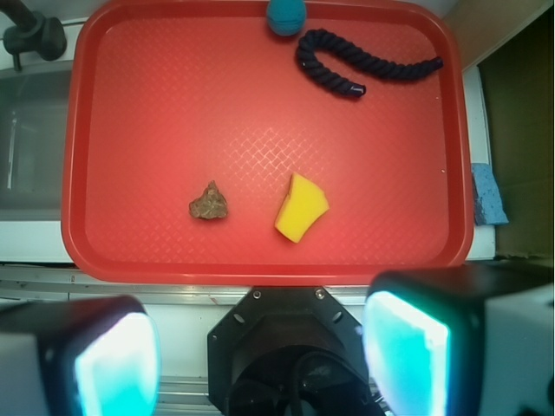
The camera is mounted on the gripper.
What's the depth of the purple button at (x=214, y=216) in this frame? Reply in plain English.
I can't tell, because I don't see any purple button.
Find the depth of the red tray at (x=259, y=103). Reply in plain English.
Close to 29.9 cm.
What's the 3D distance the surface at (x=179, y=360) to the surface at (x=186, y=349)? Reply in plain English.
I'd say 1.3 cm.
